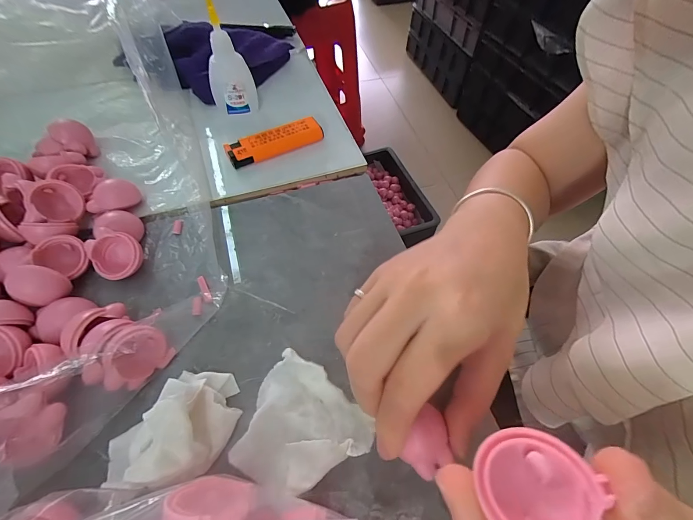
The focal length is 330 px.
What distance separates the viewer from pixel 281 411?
17.0 centimetres

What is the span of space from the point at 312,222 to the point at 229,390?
12.4 cm

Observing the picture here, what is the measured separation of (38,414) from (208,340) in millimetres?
79

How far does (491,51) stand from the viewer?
1.215m

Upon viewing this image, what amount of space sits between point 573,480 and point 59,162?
0.327 meters

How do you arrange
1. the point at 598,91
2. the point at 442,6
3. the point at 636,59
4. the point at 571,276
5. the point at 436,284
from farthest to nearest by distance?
the point at 442,6 > the point at 571,276 > the point at 598,91 > the point at 636,59 > the point at 436,284

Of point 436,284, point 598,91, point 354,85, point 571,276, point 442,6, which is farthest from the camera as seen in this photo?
point 442,6

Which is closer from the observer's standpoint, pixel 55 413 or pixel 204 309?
pixel 55 413

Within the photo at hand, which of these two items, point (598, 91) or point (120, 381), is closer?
point (120, 381)

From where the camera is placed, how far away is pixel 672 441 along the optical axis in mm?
179

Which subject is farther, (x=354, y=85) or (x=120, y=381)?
(x=354, y=85)

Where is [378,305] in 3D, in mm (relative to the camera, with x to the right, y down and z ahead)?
(16, 22, 159)

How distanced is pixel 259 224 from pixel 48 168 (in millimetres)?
150

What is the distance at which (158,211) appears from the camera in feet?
0.801

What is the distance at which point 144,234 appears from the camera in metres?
0.230

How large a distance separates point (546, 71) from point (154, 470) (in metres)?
1.454

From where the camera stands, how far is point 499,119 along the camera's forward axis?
57.25 inches

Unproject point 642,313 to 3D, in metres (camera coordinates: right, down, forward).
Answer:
(0.169, 0.031, 0.187)

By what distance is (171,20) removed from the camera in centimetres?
33.0

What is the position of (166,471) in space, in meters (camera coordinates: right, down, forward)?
(-0.077, 0.091, 0.141)

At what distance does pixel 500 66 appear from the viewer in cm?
123.6

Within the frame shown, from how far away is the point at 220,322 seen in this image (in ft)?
0.660

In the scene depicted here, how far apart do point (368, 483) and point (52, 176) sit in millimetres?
282
